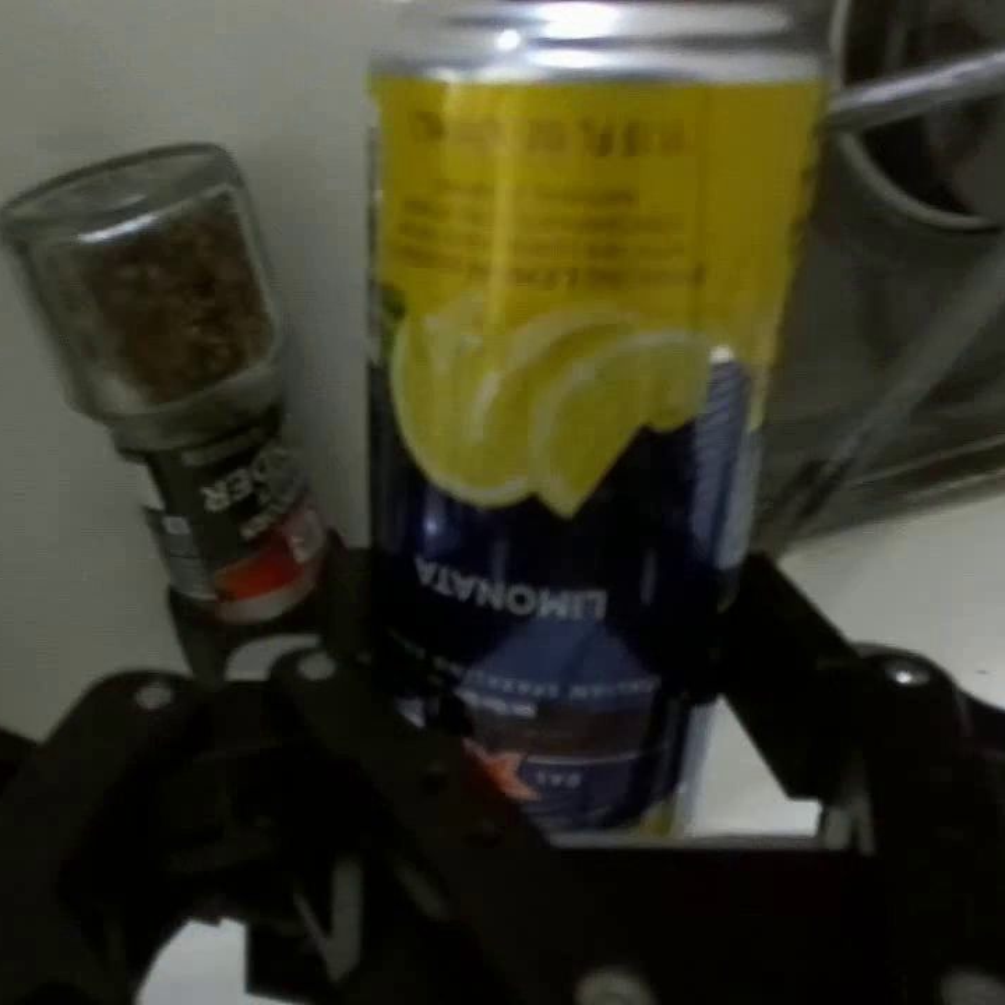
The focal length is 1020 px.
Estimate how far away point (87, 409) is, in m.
0.179
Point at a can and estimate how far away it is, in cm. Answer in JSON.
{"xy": [593, 130], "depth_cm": 10.9}
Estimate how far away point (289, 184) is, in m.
0.200
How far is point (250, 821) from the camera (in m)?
0.118
